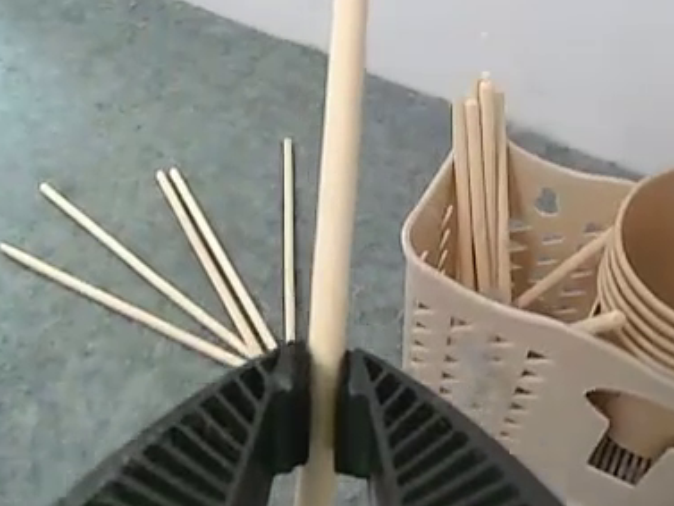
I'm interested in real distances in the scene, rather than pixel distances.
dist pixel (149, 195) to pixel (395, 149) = 16.2 cm
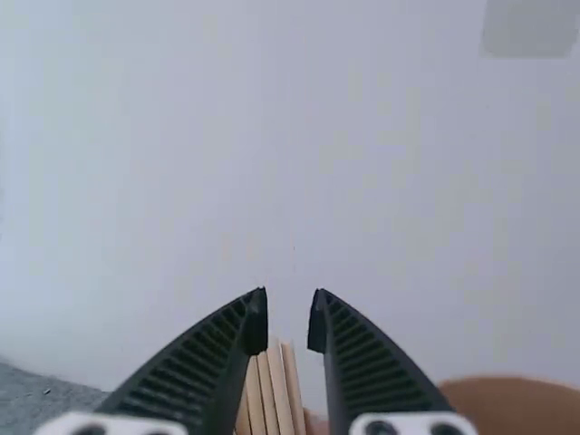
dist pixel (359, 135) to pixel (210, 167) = 14.3 cm
